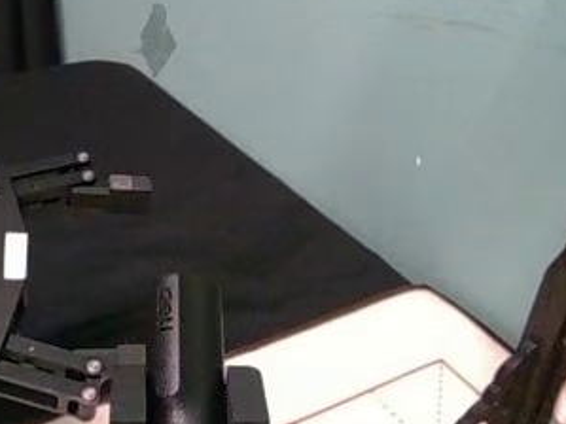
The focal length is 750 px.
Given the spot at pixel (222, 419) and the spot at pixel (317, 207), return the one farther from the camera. The spot at pixel (317, 207)
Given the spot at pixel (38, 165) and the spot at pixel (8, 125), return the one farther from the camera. The spot at pixel (8, 125)
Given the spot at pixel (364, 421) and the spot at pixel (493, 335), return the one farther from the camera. The spot at pixel (493, 335)
